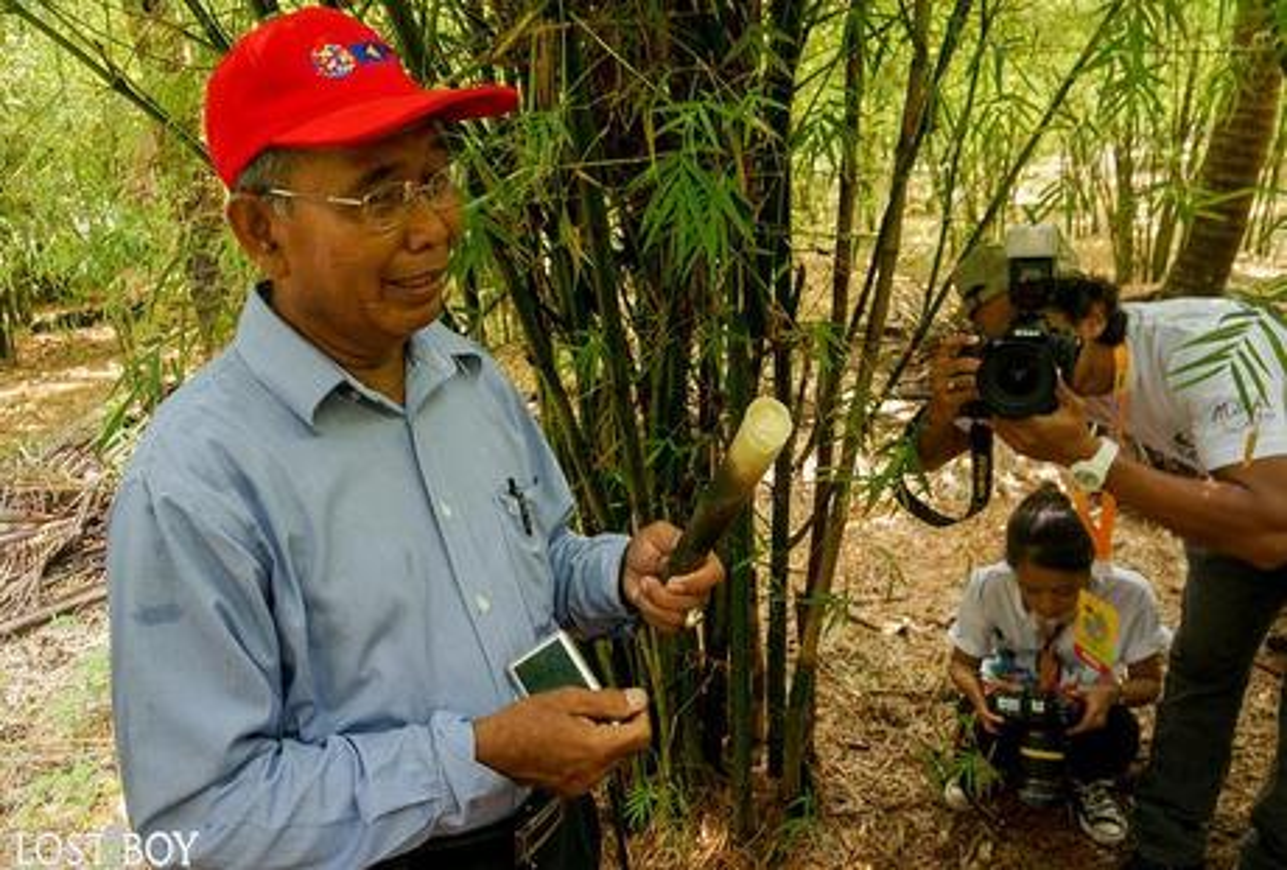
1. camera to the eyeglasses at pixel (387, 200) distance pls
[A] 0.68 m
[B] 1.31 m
[B] 1.31 m
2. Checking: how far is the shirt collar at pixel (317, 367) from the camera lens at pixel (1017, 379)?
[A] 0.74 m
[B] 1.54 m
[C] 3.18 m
[A] 0.74 m
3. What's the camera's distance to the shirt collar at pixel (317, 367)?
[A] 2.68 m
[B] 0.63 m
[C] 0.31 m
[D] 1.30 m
[D] 1.30 m
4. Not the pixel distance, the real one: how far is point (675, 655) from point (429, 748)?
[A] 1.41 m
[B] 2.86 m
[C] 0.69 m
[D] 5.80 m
[C] 0.69 m
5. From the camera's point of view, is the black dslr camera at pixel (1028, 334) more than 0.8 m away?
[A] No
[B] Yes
[B] Yes
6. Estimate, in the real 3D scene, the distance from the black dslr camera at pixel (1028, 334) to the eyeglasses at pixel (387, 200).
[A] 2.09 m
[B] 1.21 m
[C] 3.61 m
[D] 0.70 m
[D] 0.70 m
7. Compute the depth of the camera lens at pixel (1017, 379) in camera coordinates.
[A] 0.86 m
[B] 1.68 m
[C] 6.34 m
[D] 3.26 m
[B] 1.68 m
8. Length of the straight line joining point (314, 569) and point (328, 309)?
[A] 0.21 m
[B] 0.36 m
[A] 0.21 m
